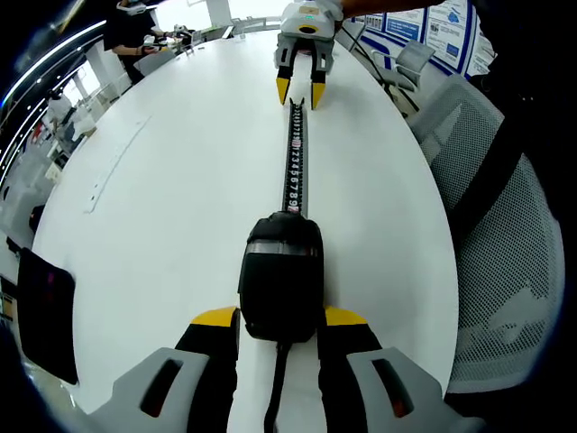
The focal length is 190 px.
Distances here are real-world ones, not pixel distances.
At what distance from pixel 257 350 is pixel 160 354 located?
0.112 meters

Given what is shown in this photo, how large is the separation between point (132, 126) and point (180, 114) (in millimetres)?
185

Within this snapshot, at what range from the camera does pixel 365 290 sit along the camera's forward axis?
6.28 inches

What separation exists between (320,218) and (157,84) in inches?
34.77

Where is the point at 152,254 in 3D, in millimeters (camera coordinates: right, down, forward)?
(-155, 42, 185)

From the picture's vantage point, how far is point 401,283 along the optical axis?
6.23 inches

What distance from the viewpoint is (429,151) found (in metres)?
0.260

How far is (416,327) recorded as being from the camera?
5.33 inches

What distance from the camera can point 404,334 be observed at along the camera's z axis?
13.4 cm

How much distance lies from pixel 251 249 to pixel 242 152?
0.194m

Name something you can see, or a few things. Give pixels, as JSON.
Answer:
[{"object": "grey mesh chair", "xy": [505, 271]}]

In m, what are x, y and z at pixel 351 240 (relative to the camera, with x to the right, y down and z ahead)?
(0.068, 0.021, 0.183)

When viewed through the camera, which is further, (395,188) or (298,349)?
(395,188)

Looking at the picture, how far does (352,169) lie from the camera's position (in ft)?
0.733

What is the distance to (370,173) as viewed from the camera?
22.0cm

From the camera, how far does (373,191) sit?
0.207 m

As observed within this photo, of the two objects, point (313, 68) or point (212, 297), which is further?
point (313, 68)

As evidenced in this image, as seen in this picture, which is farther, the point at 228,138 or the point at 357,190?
the point at 228,138
